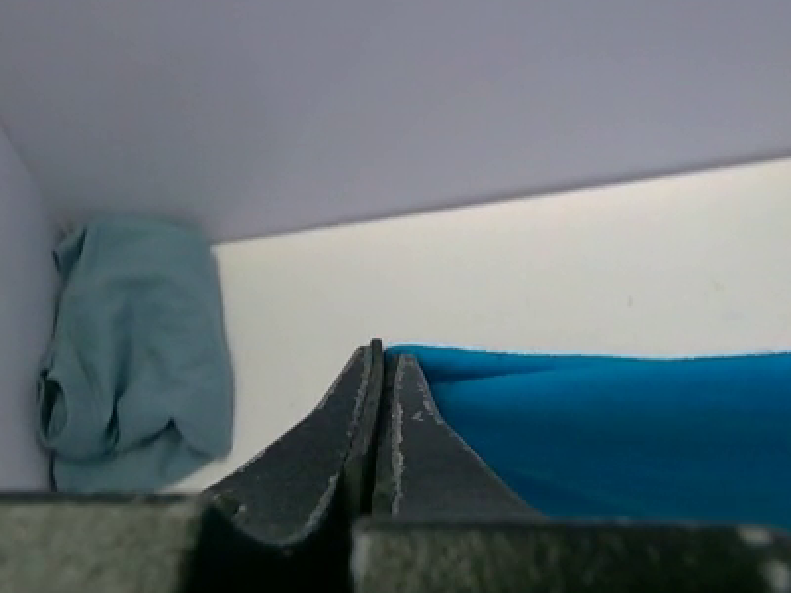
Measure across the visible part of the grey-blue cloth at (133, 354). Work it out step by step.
Physical span ≈ 15.1 cm
Edge pixels: (46, 354), (228, 354)
Span in the image = 228 - 46 = 182 px
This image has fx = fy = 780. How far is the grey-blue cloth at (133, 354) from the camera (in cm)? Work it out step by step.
Distance = focal length * physical span / span in the image = 780 * 15.1 / 182 = 64.7 cm
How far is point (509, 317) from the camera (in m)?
0.703
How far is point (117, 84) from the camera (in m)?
0.622
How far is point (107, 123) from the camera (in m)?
0.652
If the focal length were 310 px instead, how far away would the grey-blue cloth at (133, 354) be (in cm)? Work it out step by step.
Distance = focal length * physical span / span in the image = 310 * 15.1 / 182 = 25.7 cm
